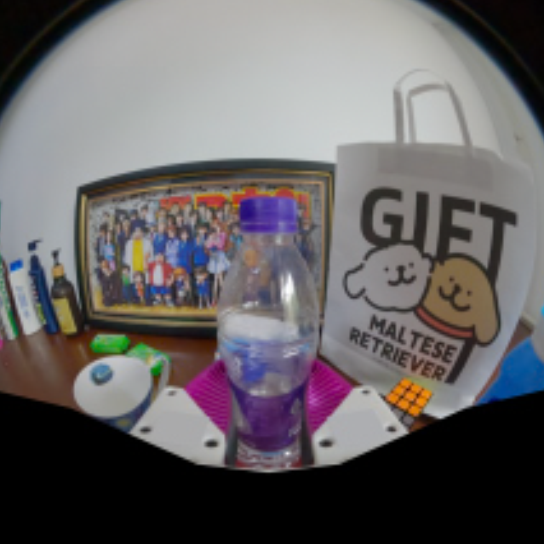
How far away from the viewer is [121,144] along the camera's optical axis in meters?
0.386

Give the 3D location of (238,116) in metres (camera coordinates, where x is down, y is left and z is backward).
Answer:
(-0.350, 0.074, -0.408)

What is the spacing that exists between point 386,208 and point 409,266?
2.99 inches

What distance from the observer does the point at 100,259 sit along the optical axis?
39.0 cm

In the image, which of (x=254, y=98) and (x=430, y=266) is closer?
(x=430, y=266)

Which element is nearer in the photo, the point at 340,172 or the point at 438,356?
the point at 438,356

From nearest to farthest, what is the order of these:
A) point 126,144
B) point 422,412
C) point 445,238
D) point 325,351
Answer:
point 445,238 → point 422,412 → point 325,351 → point 126,144

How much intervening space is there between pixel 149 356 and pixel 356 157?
44.6cm

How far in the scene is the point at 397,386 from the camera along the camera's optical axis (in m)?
0.213

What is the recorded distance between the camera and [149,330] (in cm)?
41.2

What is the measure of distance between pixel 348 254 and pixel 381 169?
12.4 centimetres

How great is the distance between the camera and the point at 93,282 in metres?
0.394

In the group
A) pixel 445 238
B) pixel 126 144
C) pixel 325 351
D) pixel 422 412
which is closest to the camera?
pixel 445 238

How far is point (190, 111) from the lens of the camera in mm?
390

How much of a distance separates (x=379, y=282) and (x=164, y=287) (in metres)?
0.381

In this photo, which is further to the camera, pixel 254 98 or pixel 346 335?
pixel 254 98

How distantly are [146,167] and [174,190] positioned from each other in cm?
12.4

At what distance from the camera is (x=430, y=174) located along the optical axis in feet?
0.598

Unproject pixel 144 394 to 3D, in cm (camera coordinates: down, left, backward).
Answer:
(12.3, 12.7, -16.9)

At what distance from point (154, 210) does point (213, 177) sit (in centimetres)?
13.8

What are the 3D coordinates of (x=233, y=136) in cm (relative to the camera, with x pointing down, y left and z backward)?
(-29.8, 8.4, -42.1)

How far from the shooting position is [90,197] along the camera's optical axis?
14.22 inches

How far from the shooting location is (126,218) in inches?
15.34
